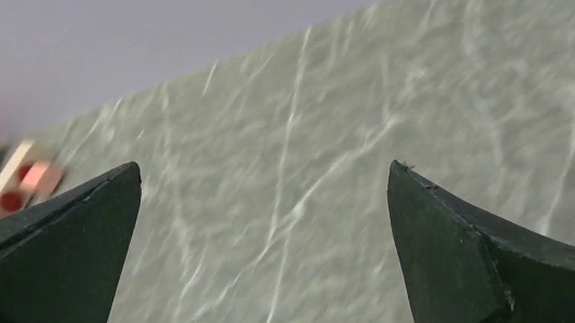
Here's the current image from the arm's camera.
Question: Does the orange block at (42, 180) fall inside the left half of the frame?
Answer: Yes

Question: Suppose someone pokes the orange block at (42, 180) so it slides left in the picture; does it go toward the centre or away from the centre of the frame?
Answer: Away from the centre

